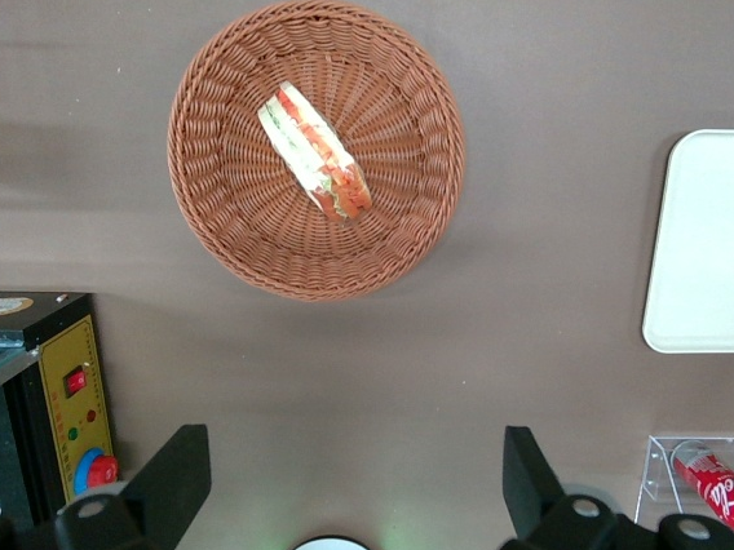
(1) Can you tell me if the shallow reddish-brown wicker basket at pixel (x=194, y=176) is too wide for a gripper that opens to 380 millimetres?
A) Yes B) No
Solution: B) No
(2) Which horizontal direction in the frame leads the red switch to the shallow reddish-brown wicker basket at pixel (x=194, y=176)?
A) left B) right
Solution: B) right
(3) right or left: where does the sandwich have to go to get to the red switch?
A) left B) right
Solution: A) left
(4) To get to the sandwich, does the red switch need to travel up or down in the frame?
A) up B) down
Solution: A) up
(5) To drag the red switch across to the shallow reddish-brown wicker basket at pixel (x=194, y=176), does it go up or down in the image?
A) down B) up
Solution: B) up
